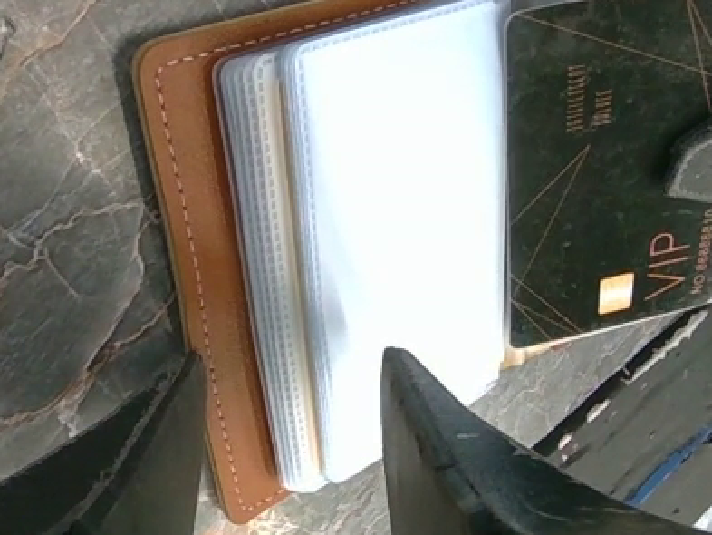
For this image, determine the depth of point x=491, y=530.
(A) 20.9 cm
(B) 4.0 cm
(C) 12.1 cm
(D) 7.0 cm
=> (D) 7.0 cm
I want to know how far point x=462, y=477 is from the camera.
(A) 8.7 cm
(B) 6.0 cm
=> (A) 8.7 cm
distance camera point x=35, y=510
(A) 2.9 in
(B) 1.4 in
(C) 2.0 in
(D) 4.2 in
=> (A) 2.9 in
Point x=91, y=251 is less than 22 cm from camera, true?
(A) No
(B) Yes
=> (B) Yes
